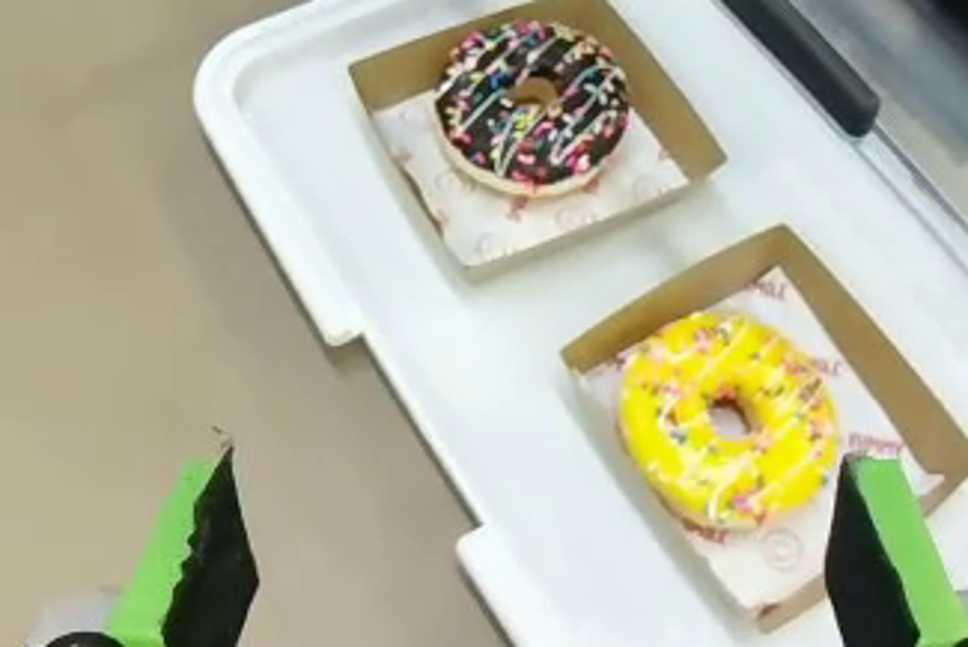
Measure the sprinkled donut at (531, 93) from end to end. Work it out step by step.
Real size ≈ 9.1 cm
Edges: (436, 108), (629, 108)
Size in pixels = 629 - 436 = 193 px
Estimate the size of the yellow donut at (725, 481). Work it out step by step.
Real size ≈ 9.0 cm
Edges: (680, 322), (776, 514)
Size in pixels = √((776 - 680)² + (514 - 322)²) = 215 px
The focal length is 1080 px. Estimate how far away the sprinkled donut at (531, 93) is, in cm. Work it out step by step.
Depth = focal length × real size / size in pixels = 1080 × 9.1 / 193 = 50.9 cm
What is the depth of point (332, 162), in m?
0.515
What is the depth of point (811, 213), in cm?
52.6
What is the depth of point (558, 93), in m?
0.511
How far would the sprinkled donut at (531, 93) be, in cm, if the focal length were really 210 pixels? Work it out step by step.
Depth = focal length × real size / size in pixels = 210 × 9.1 / 193 = 9.9 cm
